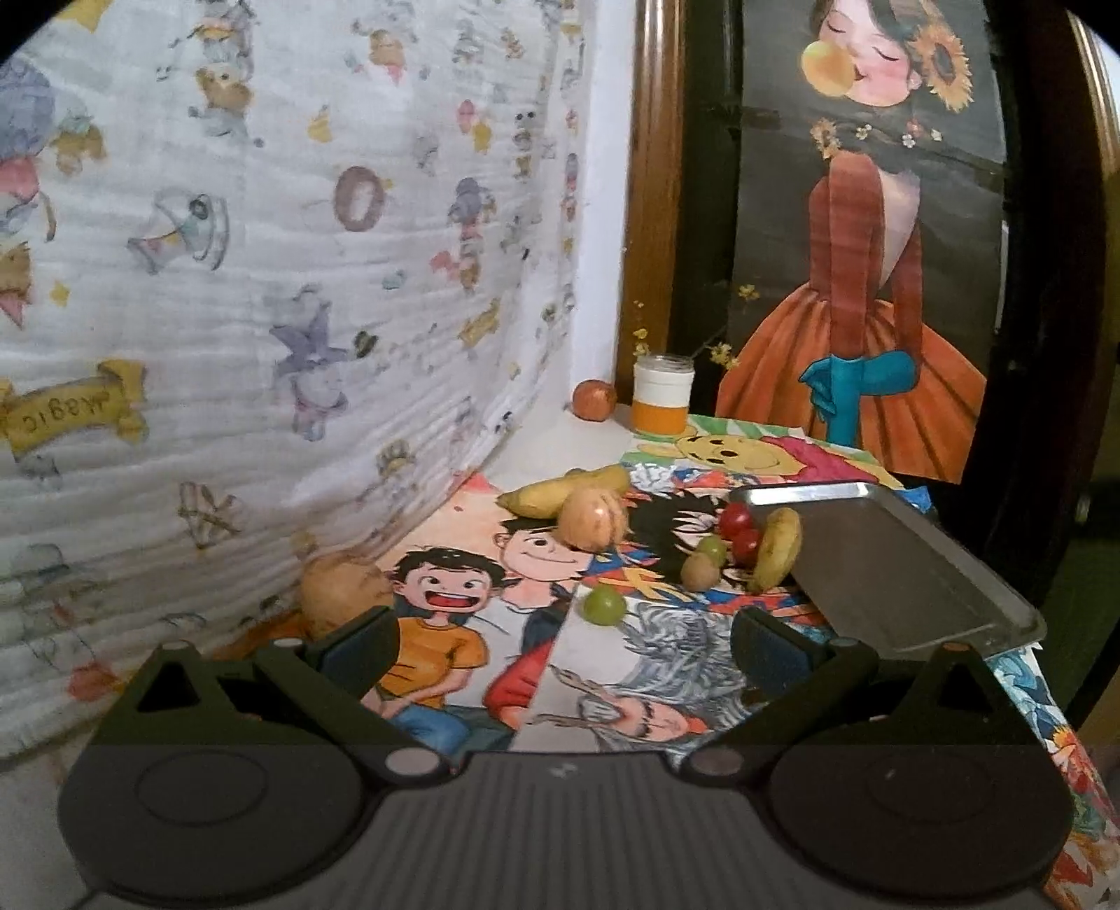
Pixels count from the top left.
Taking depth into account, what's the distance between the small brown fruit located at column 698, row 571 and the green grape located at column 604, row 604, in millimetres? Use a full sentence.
distance from the small brown fruit located at column 698, row 571 to the green grape located at column 604, row 604 is roughly 80 mm
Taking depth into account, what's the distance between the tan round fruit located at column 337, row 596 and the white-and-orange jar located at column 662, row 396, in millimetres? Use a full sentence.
distance from the tan round fruit located at column 337, row 596 to the white-and-orange jar located at column 662, row 396 is roughly 541 mm
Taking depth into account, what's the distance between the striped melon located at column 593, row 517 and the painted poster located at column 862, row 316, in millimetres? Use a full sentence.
distance from the striped melon located at column 593, row 517 to the painted poster located at column 862, row 316 is roughly 810 mm
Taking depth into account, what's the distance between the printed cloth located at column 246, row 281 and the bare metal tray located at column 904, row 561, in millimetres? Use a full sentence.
distance from the printed cloth located at column 246, row 281 to the bare metal tray located at column 904, row 561 is roughly 511 mm
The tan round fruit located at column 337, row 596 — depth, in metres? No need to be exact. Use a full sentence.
The range from the camera to the tan round fruit located at column 337, row 596 is 0.24 m.
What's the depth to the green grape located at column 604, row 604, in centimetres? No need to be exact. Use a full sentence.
From where the picture was taken, the green grape located at column 604, row 604 is about 31 cm away.
